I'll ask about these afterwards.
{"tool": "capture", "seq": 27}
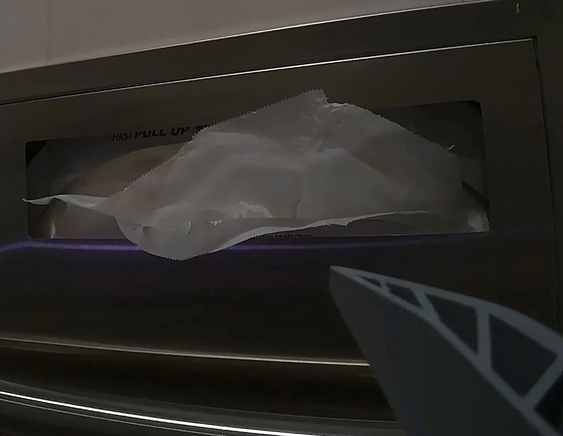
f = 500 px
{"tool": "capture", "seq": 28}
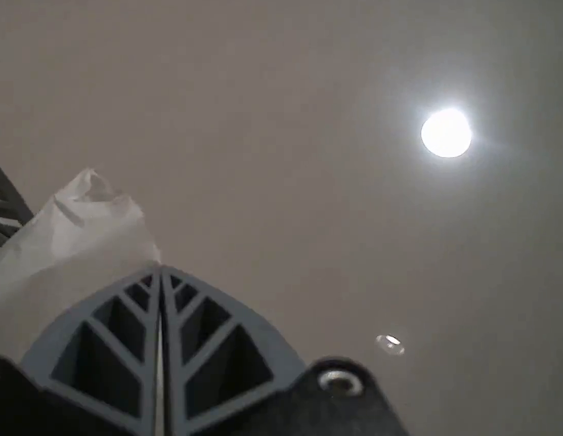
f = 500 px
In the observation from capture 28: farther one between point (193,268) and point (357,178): point (357,178)
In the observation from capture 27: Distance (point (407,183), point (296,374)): 14 cm
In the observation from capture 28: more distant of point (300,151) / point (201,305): point (300,151)
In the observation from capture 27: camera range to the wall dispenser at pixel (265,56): 32 cm
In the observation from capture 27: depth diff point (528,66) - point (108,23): -5 cm
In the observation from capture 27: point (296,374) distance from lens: 34 cm
